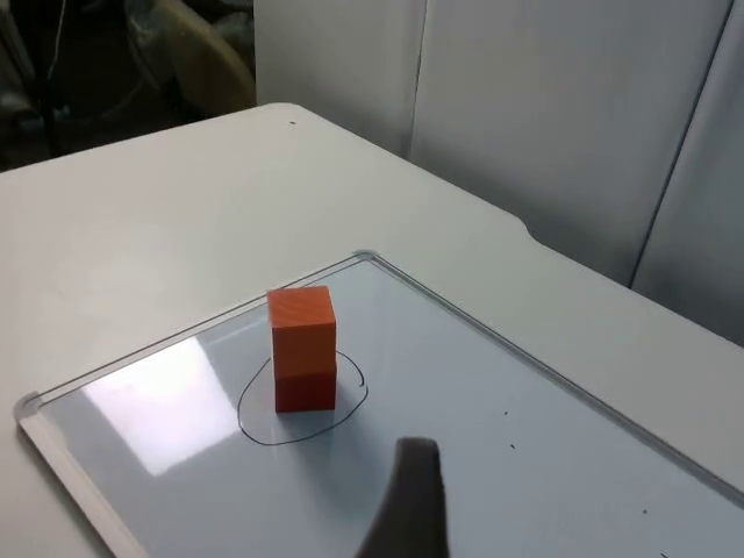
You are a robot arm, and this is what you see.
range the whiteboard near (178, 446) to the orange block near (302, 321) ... 0.143 meters
